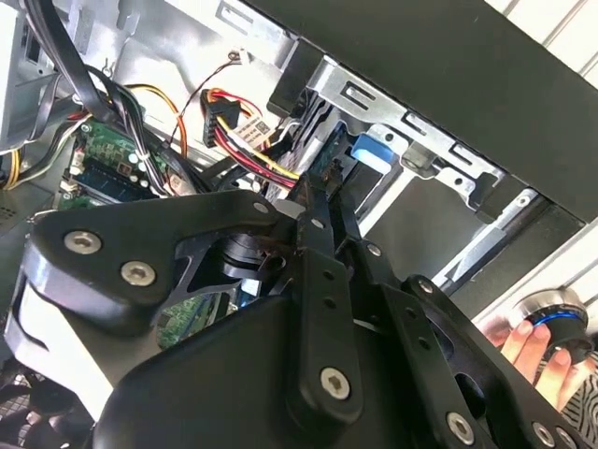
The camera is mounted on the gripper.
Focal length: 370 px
> Distance of the spot at [371, 393] from the lens?
That's 7.3cm.
> What's the distance from my viewpoint to the spot at [418, 48]?
Roughly 11.4cm.
> How much depth separates the spot at [292, 369] from the spot at [483, 158]?
About 7.1cm.
